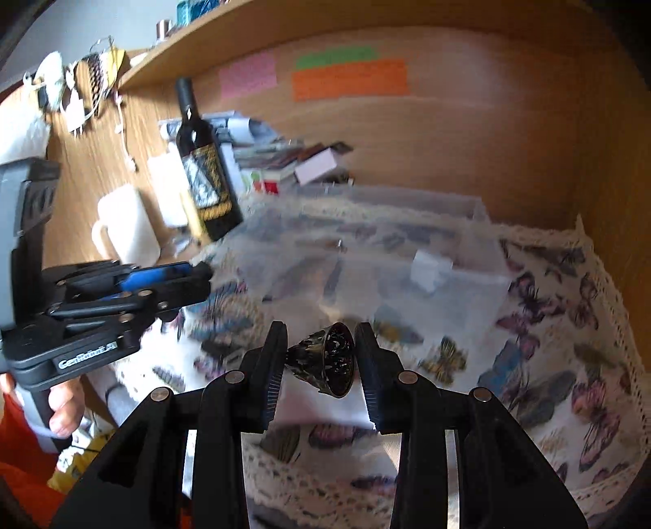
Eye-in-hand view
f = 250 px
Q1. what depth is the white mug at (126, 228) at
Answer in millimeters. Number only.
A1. 332

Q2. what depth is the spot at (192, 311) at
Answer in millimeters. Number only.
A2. 265

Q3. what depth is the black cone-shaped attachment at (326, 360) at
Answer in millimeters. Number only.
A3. 110

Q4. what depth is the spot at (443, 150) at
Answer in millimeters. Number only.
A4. 348

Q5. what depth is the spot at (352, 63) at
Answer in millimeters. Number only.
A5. 310

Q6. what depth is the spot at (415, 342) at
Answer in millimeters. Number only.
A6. 200

